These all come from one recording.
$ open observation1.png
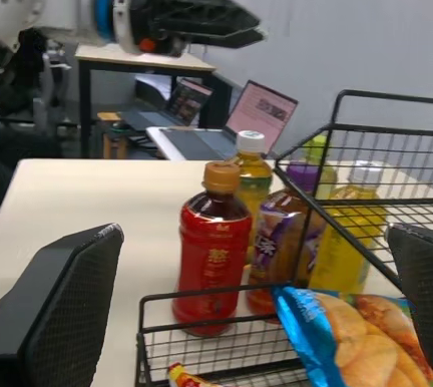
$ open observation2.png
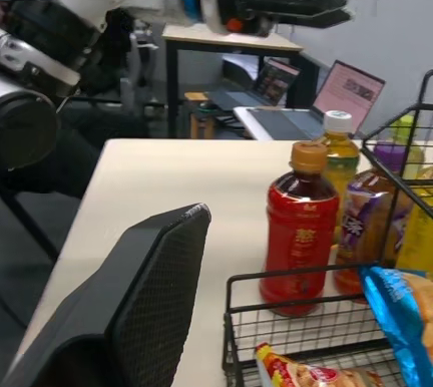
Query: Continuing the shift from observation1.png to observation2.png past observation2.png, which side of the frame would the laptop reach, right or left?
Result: right
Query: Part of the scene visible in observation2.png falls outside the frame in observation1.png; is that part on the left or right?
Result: left
